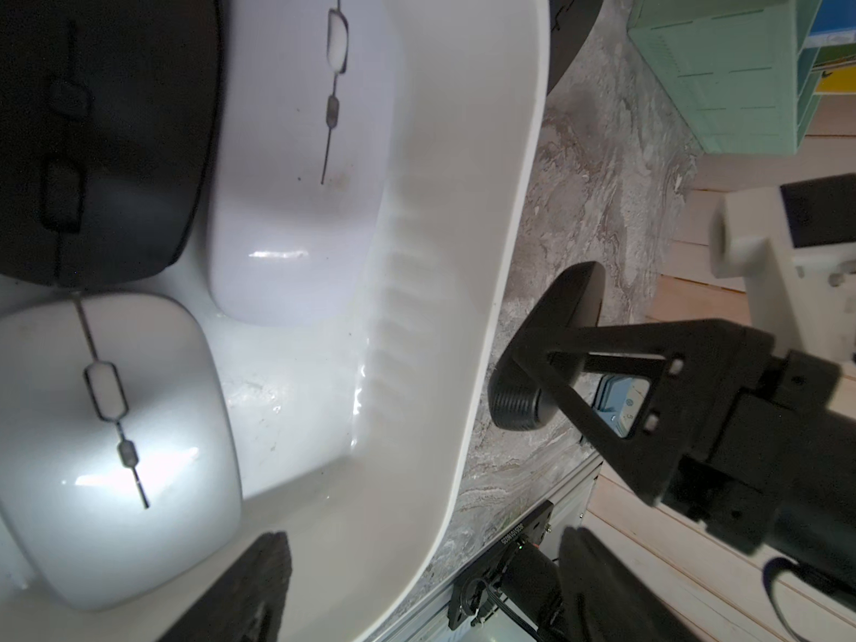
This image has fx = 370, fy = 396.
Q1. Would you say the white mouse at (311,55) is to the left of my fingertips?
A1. Yes.

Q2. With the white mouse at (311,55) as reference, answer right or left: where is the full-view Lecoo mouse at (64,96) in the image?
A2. Left.

